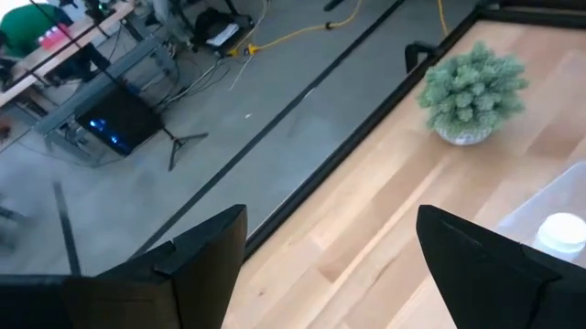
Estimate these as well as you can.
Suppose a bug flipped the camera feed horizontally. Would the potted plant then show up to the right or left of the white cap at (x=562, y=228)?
right
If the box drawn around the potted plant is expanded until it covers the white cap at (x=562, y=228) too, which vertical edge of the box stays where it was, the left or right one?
left
